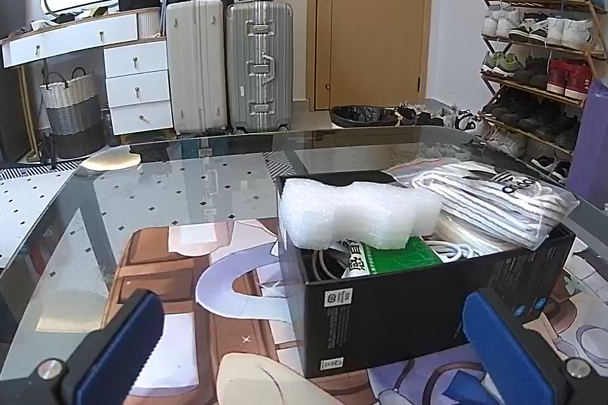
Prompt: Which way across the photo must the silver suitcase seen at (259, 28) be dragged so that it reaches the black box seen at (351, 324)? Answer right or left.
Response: Right

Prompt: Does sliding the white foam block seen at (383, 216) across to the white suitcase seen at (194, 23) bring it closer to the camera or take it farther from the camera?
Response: Farther

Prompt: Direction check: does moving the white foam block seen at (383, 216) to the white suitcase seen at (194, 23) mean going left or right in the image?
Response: Left

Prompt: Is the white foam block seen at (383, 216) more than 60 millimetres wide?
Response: Nope

